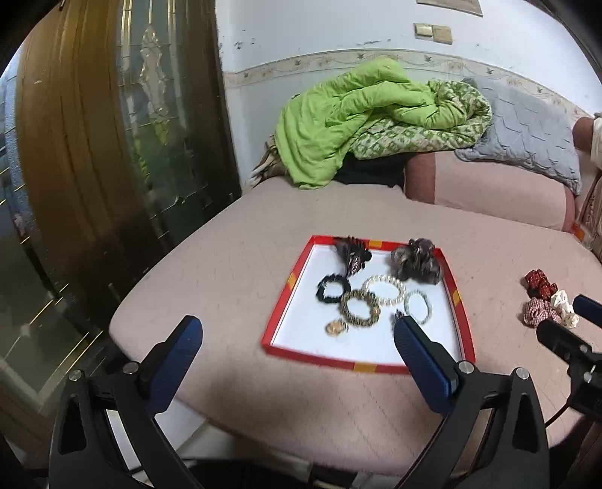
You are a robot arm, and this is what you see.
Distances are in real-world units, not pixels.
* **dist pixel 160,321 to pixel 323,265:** 30.6 cm
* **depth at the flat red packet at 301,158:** flat red packet not found
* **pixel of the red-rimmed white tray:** 459,312
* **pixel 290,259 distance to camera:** 44.3 cm
